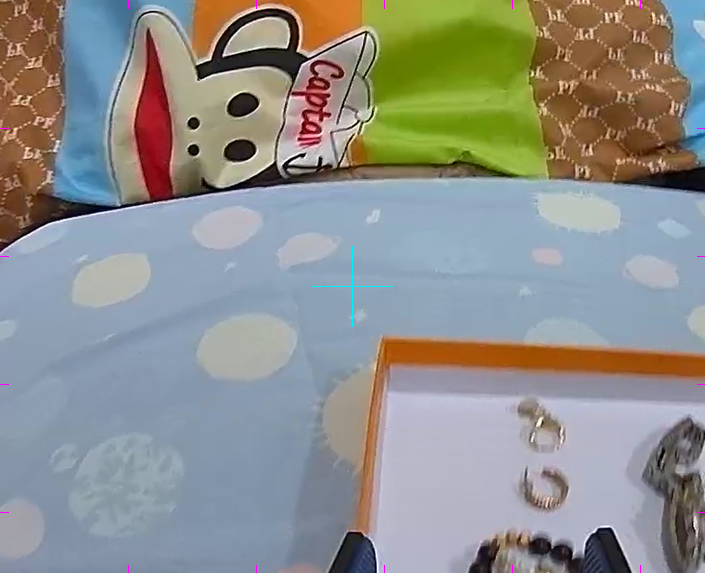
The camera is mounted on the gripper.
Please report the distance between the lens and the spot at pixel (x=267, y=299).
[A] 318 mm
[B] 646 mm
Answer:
[A] 318 mm
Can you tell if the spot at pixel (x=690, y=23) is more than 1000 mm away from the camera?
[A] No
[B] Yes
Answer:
[A] No
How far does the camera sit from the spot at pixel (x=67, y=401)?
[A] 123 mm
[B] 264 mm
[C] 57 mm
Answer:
[B] 264 mm
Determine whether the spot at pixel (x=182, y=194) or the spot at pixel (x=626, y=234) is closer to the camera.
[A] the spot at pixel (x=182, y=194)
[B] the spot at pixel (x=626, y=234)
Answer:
[B] the spot at pixel (x=626, y=234)
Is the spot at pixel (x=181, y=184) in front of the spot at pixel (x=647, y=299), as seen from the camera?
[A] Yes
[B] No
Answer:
[B] No
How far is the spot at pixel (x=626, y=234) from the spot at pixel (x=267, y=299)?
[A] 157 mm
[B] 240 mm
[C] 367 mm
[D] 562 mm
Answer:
[B] 240 mm
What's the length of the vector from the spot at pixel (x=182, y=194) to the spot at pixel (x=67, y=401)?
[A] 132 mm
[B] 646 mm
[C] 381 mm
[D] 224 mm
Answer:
[D] 224 mm
